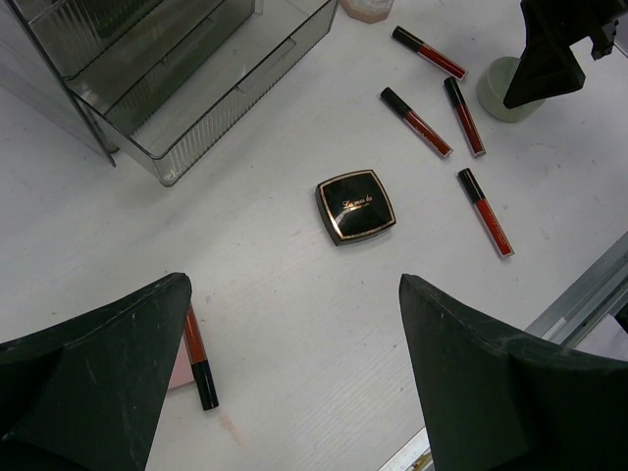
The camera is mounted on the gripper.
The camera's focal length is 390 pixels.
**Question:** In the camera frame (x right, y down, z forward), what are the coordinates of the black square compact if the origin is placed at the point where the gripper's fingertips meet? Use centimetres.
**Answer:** [4.9, -5.4, 22.5]

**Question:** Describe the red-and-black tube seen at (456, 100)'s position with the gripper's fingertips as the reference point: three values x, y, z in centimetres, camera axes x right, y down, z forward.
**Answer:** [18.0, -17.8, 29.6]

